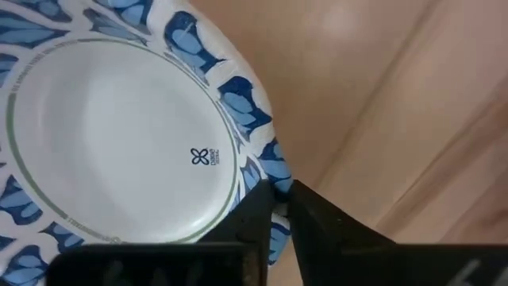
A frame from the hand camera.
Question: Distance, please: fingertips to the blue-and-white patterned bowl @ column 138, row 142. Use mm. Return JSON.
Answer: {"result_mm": 90}

